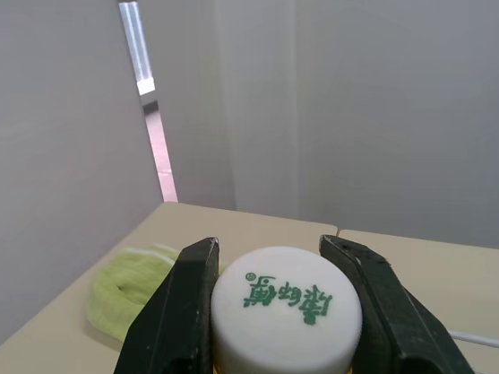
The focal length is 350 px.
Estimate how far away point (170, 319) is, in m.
0.062
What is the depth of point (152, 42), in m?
0.758
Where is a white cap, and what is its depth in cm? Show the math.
Location: (288, 320)
Edge pixels: (213, 331), (359, 331)
Apparent size = 359 − 213 = 146 px
Real size ≈ 2.8 cm
Distance = focal length × real size ÷ apparent size = 350 × 2.8 ÷ 146 = 6.7 cm
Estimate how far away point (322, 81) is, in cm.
74.7
